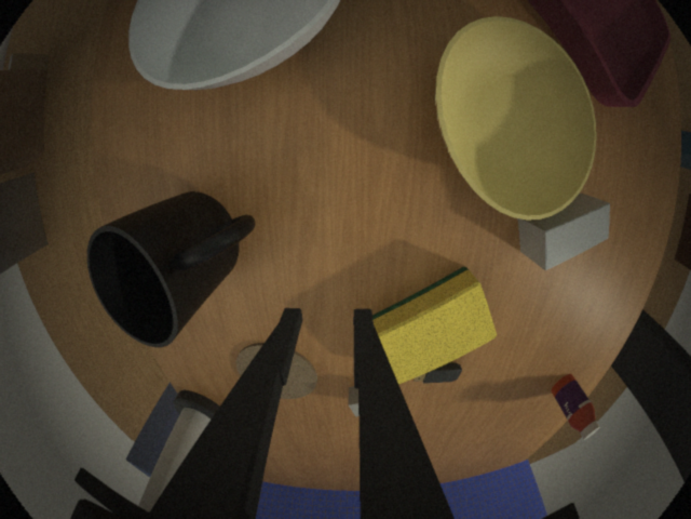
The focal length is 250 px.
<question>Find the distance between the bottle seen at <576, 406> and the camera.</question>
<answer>About 8.3 in</answer>
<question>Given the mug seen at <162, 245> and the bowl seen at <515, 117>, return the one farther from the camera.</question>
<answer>The bowl</answer>
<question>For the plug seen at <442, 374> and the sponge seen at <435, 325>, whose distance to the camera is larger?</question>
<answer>The plug</answer>
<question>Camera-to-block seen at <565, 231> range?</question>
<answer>About 5.2 in</answer>
